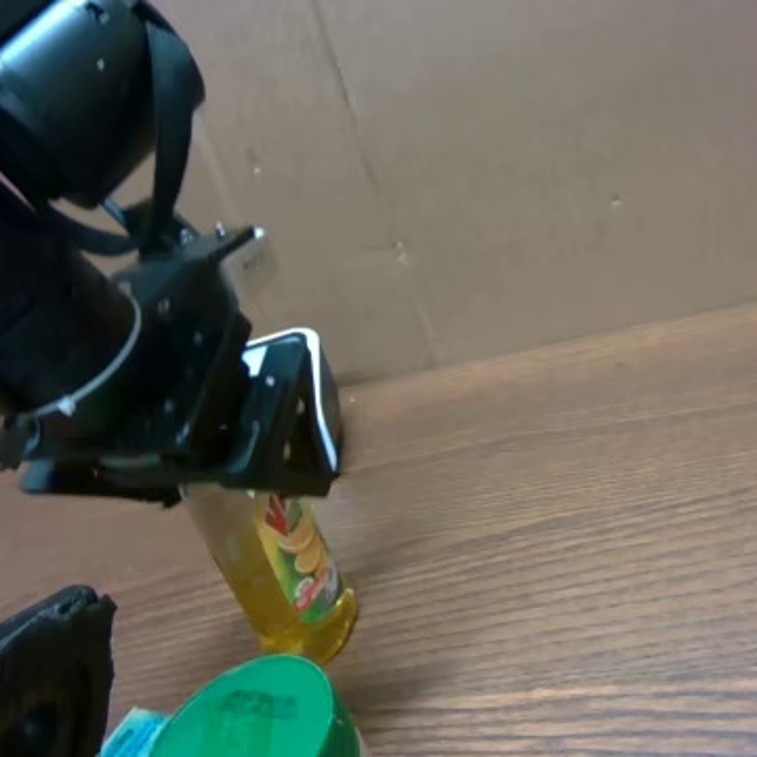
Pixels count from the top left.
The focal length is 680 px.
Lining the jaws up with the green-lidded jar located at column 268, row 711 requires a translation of 6.8 cm left and 12.6 cm down.
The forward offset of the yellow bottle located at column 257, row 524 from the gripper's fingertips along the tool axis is 18.9 cm.
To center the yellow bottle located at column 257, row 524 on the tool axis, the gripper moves 10.0 cm left and 12.5 cm down.
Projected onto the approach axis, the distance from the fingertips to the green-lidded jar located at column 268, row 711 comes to 8.7 cm.
